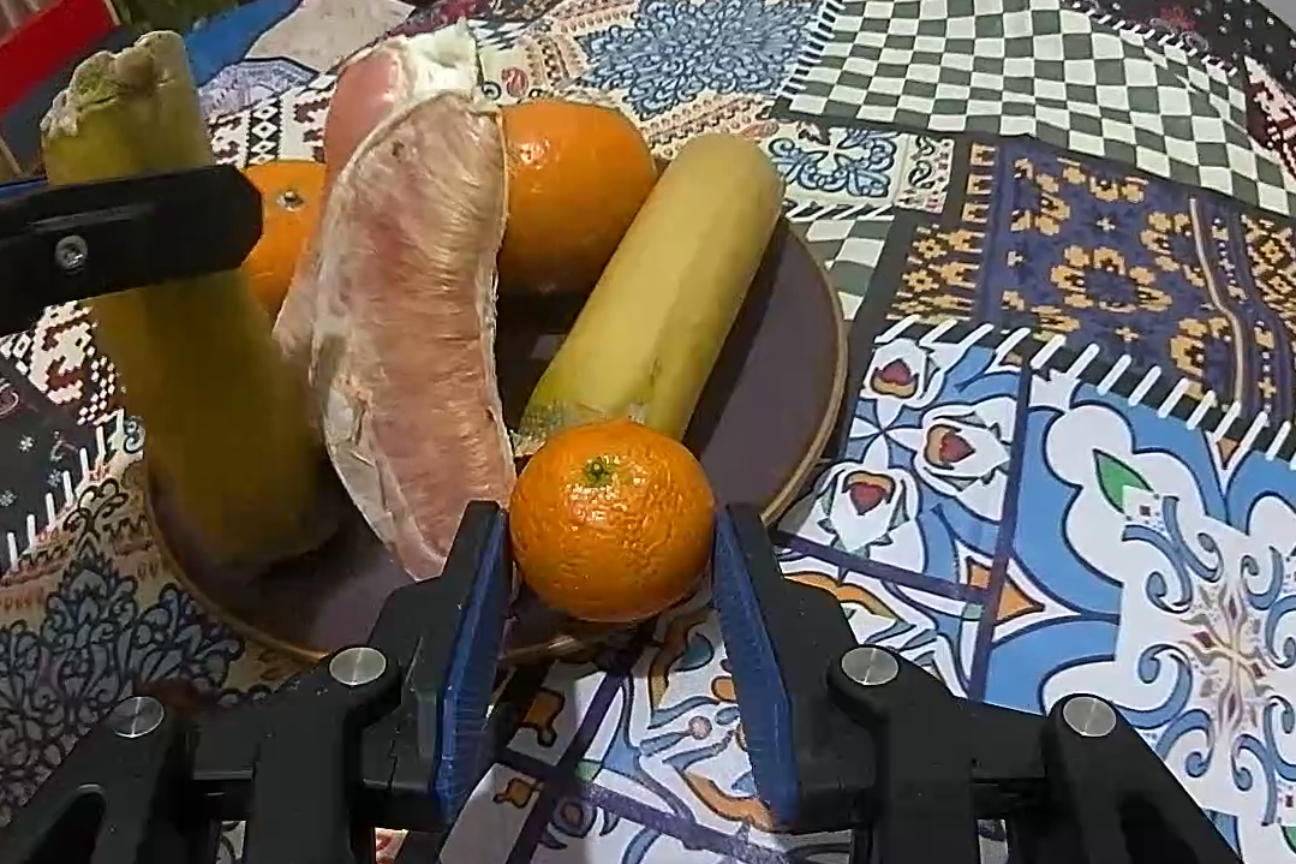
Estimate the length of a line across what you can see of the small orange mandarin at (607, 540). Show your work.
Actual size ≈ 3.4 cm
Opposite edges: (591, 623), (631, 422)
Size in the image = √((631 - 591)² + (623 - 422)²) = 205 px
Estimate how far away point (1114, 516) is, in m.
0.137
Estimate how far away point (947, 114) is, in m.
0.268
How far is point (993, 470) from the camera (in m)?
0.149
